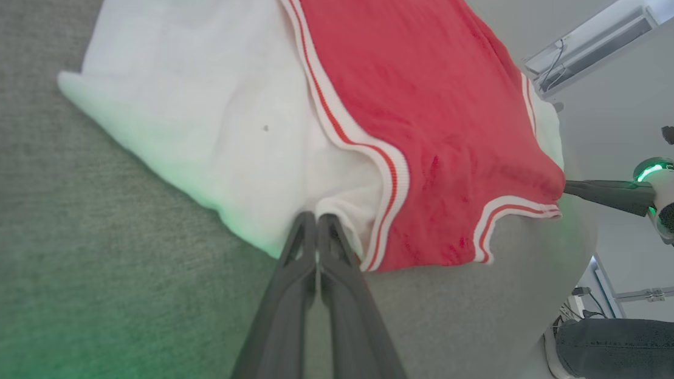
nearer the camera? the spot at <600, 344> or the garment seen at <432, 112> -> The garment seen at <432, 112>
How much more remote from the camera is the spot at <437, 203> than the spot at <12, 282>? -> 10.9 centimeters
What depth would a depth sensor at the camera report for the spot at <125, 138>? -> 9.1 centimeters
What's the length of the vector from the spot at <125, 138> to the garment seen at <432, 112>? -> 17.7 centimeters
distance from camera to the spot at <307, 76>? -> 14.8 centimeters
Find the depth of the spot at <18, 50>. -> 8.2 centimeters
What distance separates the spot at <210, 328> from the camera? -> 10.0 centimeters
In three-dimensional space, how far apart are the spot at <600, 344> and the spot at <307, 76>? -> 96.7 centimeters
